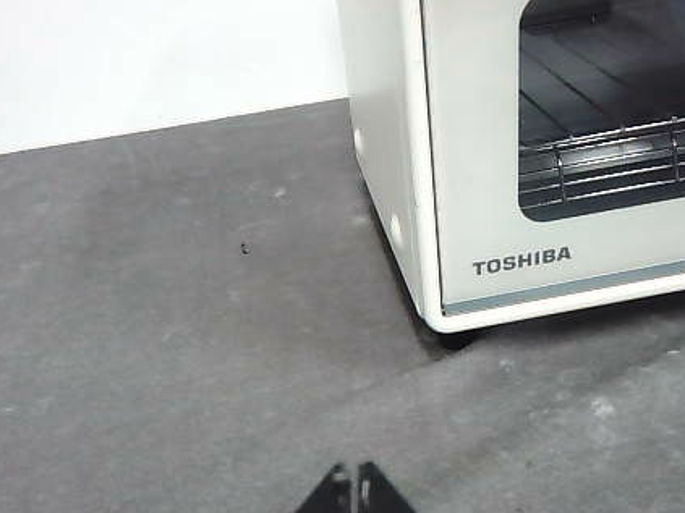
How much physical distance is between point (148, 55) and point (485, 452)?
0.503 metres

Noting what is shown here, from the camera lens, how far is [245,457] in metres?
0.300

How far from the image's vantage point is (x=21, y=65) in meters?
0.648

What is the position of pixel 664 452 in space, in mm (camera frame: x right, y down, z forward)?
(122, 74, 273)

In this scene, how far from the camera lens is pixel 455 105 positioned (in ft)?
0.895

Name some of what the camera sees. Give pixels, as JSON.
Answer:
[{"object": "steamer", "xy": [601, 115]}]

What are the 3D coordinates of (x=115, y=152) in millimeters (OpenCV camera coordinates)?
(-197, -90, 655)

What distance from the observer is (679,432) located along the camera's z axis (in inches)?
11.08

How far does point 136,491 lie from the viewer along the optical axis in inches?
11.47

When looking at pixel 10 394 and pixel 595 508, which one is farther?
pixel 10 394

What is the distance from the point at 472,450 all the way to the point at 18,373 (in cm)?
23.3

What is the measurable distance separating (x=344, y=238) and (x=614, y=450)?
22.6 centimetres

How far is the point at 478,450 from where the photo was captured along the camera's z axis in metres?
0.286

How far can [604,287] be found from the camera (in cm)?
32.1

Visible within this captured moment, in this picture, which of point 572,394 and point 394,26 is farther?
point 572,394

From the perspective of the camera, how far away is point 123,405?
1.117ft

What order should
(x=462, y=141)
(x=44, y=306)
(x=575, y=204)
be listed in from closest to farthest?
(x=462, y=141) → (x=575, y=204) → (x=44, y=306)

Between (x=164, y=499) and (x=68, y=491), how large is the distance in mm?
43
